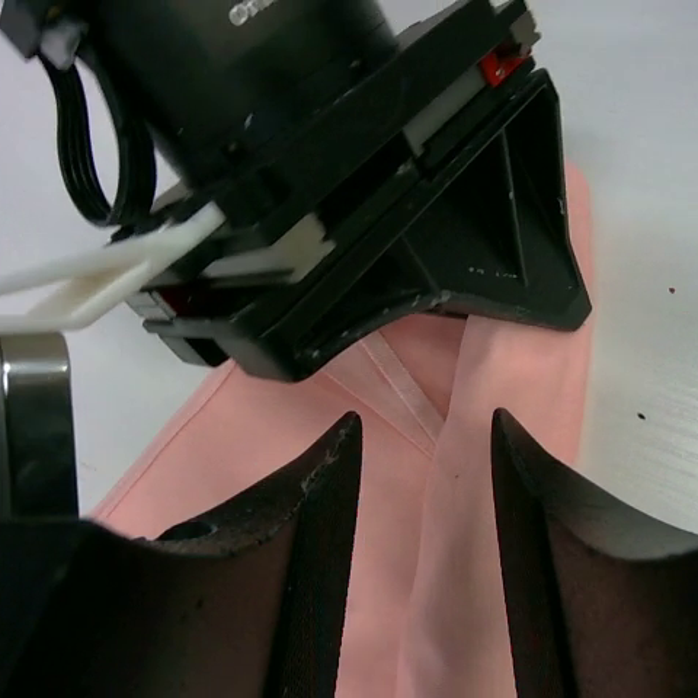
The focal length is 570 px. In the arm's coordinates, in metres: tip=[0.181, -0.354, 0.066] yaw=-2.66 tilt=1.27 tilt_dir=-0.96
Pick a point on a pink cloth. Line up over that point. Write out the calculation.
Pink cloth: pixel (425, 636)
Spot straight below the gripper: (421, 422)
Offset right in the picture ~ -0.014 m
Offset up in the picture ~ -0.056 m
Picture right, in the arm's axes = (cos(yaw), sin(yaw)) = (cos(-2.66), sin(-2.66)) = (-0.886, -0.463)
Picture up, in the arm's axes = (-sin(yaw), cos(yaw)) = (0.463, -0.886)
Move = offset right * picture right + offset up * picture up = -0.014 * (-0.886, -0.463) + (-0.056) * (0.463, -0.886) = (-0.014, 0.056) m
Goal = tip + move = (0.181, -0.354) + (-0.014, 0.056) = (0.167, -0.298) m
Length of the move = sqrt((-0.014)**2 + 0.056**2) = 0.058 m
Lined up already (within 0.02 m)? 0.058 >= 0.02, so no
